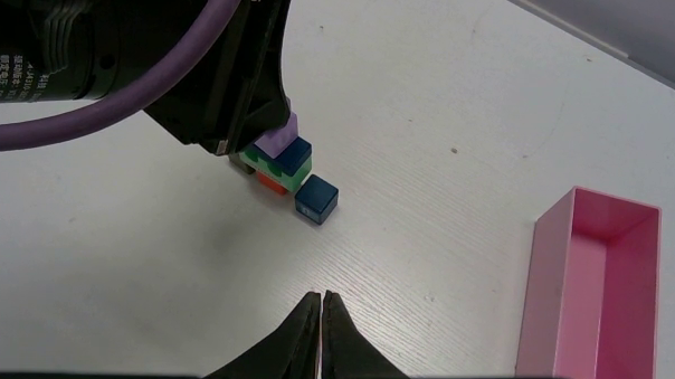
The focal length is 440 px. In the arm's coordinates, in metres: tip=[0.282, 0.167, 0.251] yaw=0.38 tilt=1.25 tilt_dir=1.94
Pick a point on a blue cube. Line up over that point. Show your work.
Blue cube: at (316, 198)
Where the gripper would land: (324, 373)
Gap right in the picture ≈ -0.010 m
Gap up in the picture ≈ 0.148 m
Picture right, in the arm's axes = (cos(yaw), sin(yaw)) = (cos(0.38), sin(0.38)) = (0.929, 0.371)
Picture up, in the arm's axes = (-sin(yaw), cos(yaw)) = (-0.371, 0.929)
Move = gap right × picture right + gap up × picture up = -0.010 × (0.929, 0.371) + 0.148 × (-0.371, 0.929) = (-0.064, 0.134) m
Goal = tip + move = (0.282, 0.167) + (-0.064, 0.134) = (0.218, 0.301) m
Distance to move = √((-0.064)² + 0.134²) = 0.148 m
Lined up before the move (within 0.02 m)? 0.148 ≥ 0.02, so no
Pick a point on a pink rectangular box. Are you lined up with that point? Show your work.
Pink rectangular box: at (588, 334)
Where the gripper would land: (324, 373)
Gap right in the picture ≈ 0.235 m
Gap up in the picture ≈ 0.034 m
Picture right, in the arm's axes = (cos(yaw), sin(yaw)) = (cos(0.38), sin(0.38)) = (0.929, 0.371)
Picture up, in the arm's axes = (-sin(yaw), cos(yaw)) = (-0.371, 0.929)
Move = gap right × picture right + gap up × picture up = 0.235 × (0.929, 0.371) + 0.034 × (-0.371, 0.929) = (0.206, 0.119) m
Goal = tip + move = (0.282, 0.167) + (0.206, 0.119) = (0.488, 0.286) m
Distance to move = √(0.206² + 0.119²) = 0.238 m
Lined up (within 0.02 m)? 0.238 ≥ 0.02, so no
